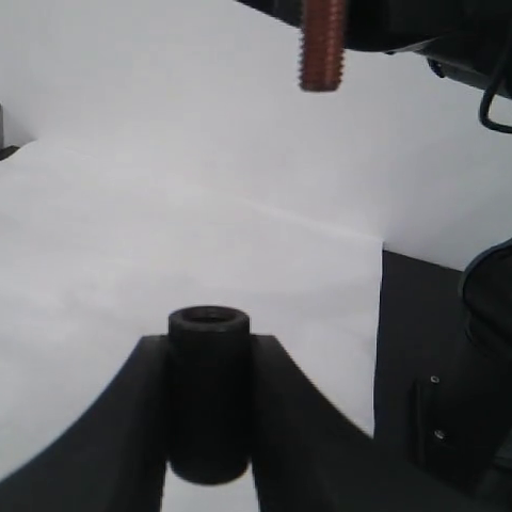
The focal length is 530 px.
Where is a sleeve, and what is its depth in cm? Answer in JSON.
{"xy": [208, 400], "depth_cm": 10.4}
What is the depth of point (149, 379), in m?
0.09
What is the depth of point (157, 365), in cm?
9.9
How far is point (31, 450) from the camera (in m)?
0.37
